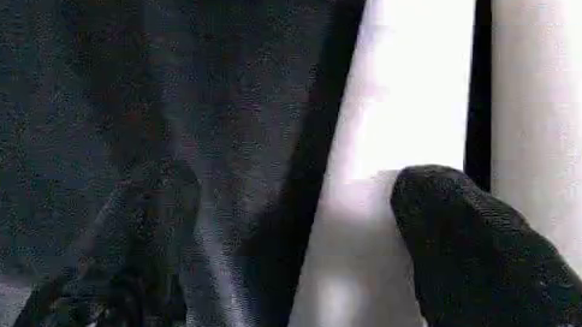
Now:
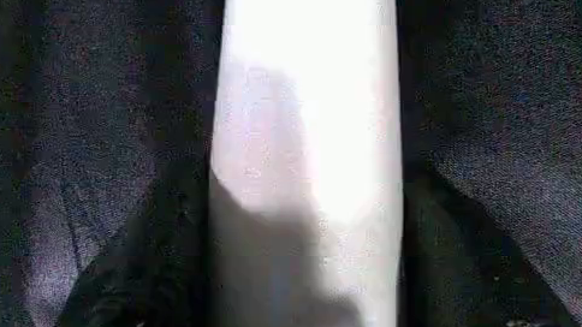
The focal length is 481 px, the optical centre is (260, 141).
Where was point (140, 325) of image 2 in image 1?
on the gripper
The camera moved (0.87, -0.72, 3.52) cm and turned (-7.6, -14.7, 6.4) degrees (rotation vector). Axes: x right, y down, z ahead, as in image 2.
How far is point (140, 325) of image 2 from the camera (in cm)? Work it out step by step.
Match in image 1: it moves with the camera, so can't triangulate
Estimated depth ~ 6.4 cm
